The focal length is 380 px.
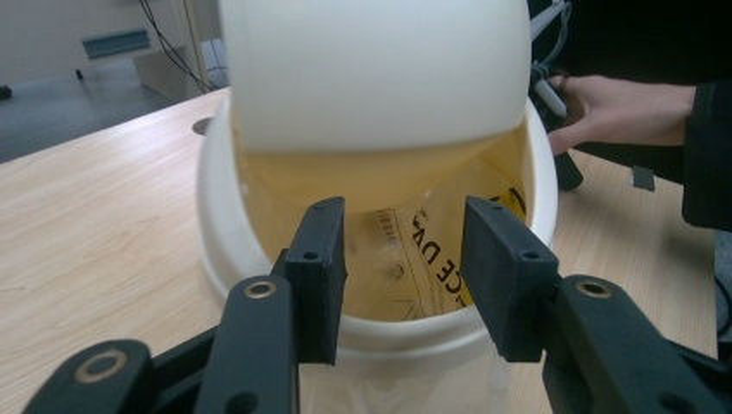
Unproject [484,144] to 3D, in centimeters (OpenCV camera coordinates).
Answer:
(3.7, -2.0, 11.9)

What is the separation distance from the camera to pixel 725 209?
27.2 cm

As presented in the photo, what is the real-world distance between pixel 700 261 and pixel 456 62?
1.216ft

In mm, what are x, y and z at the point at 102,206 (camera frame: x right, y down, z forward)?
(-241, -1, 340)

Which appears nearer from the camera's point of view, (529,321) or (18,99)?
(529,321)

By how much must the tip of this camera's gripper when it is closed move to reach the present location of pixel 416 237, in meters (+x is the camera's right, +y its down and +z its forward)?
(0.021, 0.011, 0.115)

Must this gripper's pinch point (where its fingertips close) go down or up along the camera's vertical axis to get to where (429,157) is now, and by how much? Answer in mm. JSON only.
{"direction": "up", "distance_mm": 23}

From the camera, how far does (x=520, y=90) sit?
0.119m

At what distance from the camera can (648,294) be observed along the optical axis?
302mm

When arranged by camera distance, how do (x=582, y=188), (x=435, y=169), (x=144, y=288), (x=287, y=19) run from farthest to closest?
(x=582, y=188)
(x=144, y=288)
(x=435, y=169)
(x=287, y=19)

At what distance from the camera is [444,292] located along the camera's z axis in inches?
8.96

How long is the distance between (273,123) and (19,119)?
81.38 inches

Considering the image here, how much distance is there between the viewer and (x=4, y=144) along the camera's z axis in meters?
1.415

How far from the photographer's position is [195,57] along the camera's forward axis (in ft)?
4.933

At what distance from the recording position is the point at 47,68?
1159mm

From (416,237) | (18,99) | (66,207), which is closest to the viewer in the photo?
(416,237)

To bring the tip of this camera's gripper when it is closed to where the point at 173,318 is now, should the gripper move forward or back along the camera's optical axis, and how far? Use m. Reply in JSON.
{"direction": "forward", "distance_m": 0.145}

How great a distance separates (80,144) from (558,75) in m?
0.502

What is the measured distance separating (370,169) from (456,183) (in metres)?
0.103

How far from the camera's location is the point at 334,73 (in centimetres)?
9.9

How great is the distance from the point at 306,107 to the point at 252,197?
1.37 inches

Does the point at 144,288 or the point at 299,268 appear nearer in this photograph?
the point at 299,268

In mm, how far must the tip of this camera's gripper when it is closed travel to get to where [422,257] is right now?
123

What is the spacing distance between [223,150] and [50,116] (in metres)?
2.014

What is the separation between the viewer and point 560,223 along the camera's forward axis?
36.2 centimetres

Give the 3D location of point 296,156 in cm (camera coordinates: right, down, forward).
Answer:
(-2.0, -1.5, 10.8)

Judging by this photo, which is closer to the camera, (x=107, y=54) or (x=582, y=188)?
(x=582, y=188)
